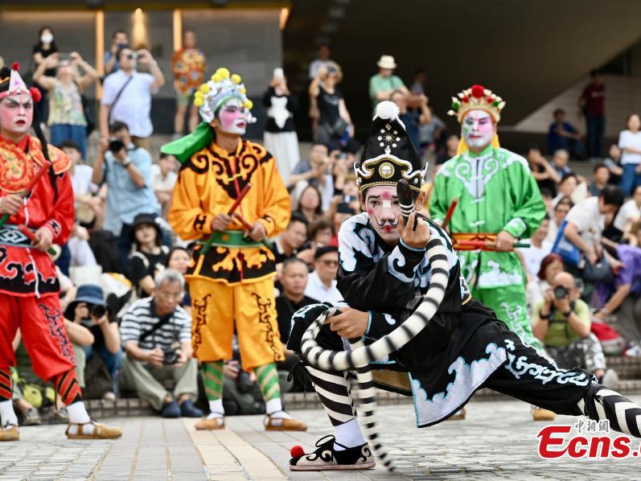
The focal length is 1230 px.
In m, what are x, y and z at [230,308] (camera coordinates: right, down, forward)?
(-0.63, 0.47, 8.58)

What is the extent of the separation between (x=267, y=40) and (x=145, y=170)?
323 inches

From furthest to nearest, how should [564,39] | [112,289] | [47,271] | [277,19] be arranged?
[564,39], [277,19], [112,289], [47,271]

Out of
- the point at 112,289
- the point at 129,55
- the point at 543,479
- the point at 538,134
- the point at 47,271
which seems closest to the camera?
the point at 543,479

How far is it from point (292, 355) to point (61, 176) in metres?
3.31

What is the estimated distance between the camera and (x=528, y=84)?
3290 centimetres

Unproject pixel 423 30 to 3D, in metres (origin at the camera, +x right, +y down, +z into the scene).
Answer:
(2.27, -4.63, 27.08)

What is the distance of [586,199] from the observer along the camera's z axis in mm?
14017

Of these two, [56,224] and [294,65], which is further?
[294,65]

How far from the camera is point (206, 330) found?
8.53 metres

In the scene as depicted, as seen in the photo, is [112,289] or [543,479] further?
[112,289]

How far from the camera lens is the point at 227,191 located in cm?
876

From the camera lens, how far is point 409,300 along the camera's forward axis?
538 centimetres

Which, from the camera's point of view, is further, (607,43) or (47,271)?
(607,43)

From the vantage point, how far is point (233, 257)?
8587 millimetres

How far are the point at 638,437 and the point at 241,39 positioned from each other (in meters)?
17.9

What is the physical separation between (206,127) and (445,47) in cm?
2070

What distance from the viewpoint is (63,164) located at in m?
8.46

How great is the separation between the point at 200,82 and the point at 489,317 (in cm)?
1501

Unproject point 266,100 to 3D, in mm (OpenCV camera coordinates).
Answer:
(-763, -1986, 17433)

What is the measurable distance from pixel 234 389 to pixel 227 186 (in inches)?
97.8

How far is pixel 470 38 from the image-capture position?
91.6ft

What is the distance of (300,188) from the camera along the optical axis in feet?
51.2
